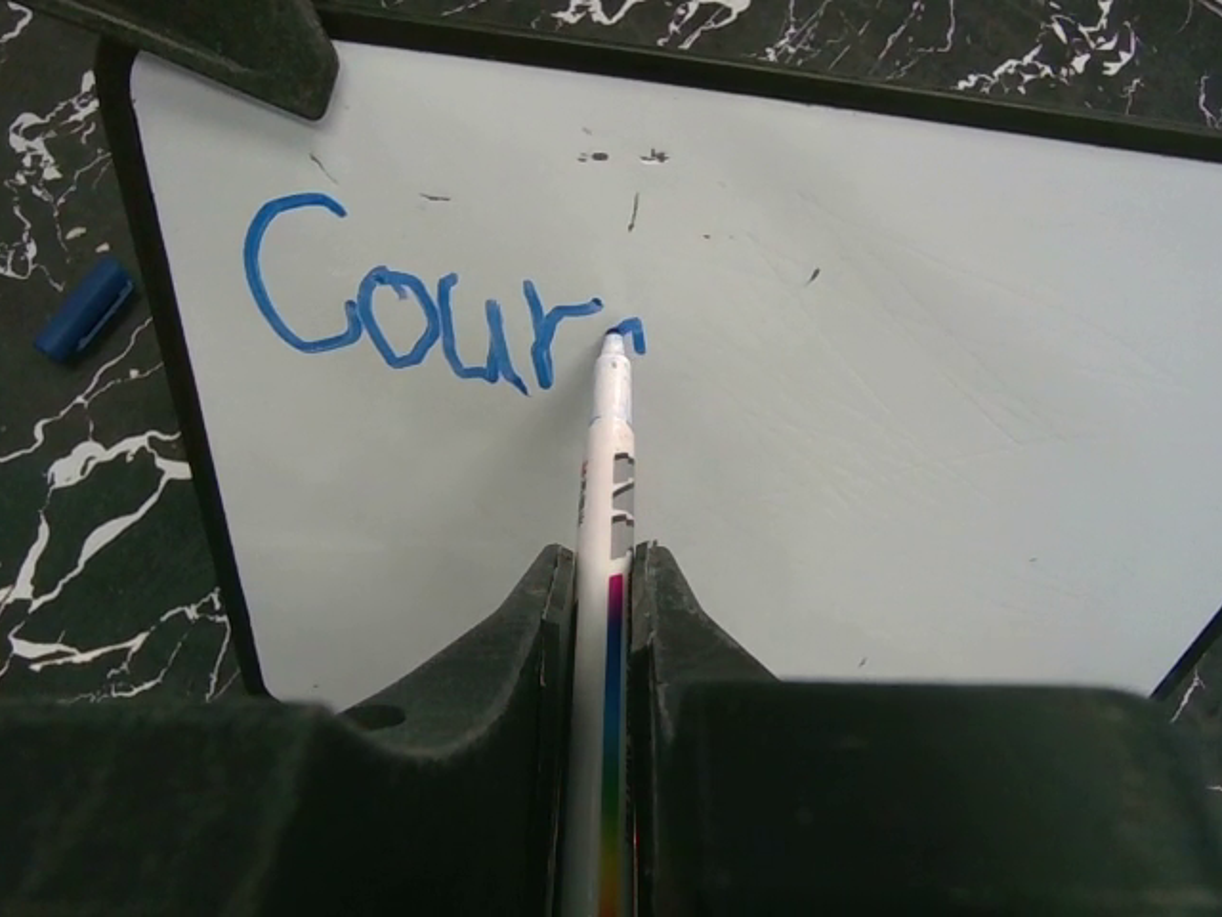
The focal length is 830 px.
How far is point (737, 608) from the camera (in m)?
0.244
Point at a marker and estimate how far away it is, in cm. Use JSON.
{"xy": [598, 858], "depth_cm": 10.2}
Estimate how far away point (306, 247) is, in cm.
17.0
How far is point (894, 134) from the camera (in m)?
0.162
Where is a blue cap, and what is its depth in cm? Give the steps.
Pixel: (98, 297)
Edge pixels: (47, 355), (123, 269)
Apparent size = sqrt((123 - 47)^2 + (355 - 269)^2) = 115 px
Real size: about 4.0 cm
Depth = focal length * real size / apparent size = 830 * 4.0 / 115 = 28.9 cm
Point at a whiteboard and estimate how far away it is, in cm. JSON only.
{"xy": [1020, 367], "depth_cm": 19.6}
